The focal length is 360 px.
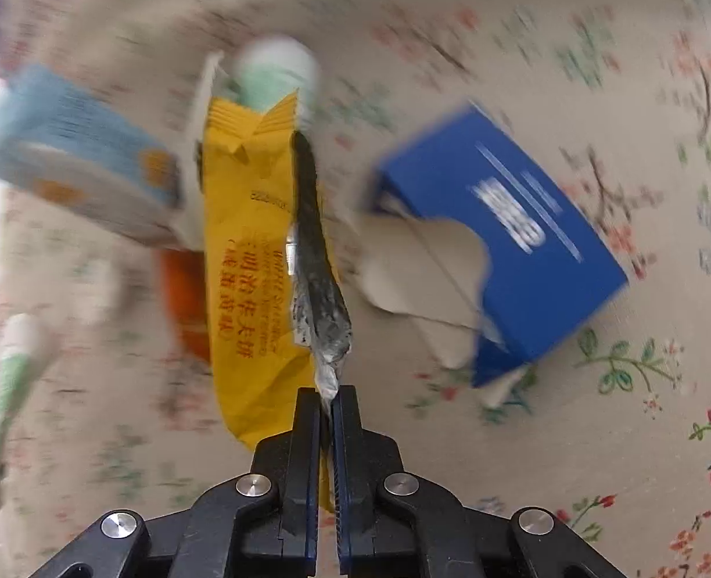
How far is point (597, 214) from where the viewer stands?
0.444 ft

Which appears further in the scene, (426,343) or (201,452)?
(201,452)

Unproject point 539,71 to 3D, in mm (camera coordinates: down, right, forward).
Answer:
(-95, 84, 153)

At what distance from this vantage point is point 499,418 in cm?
13.5

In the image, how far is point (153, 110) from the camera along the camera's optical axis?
0.225 m

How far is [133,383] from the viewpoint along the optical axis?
0.198 metres

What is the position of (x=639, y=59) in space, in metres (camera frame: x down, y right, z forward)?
(-0.103, 0.133, 0.136)

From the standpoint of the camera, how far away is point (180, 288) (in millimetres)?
175

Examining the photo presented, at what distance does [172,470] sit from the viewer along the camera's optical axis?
7.02 inches

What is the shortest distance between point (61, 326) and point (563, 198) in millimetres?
299

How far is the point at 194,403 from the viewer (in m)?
0.181

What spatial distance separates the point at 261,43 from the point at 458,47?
0.093 metres

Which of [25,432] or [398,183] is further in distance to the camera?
[25,432]

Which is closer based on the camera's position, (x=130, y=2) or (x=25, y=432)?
(x=130, y=2)

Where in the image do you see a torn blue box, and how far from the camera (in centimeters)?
[517, 235], 12.1 centimeters

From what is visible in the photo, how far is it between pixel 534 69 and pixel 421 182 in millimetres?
88

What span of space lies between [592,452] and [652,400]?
0.029 m

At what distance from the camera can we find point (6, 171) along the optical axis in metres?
0.108
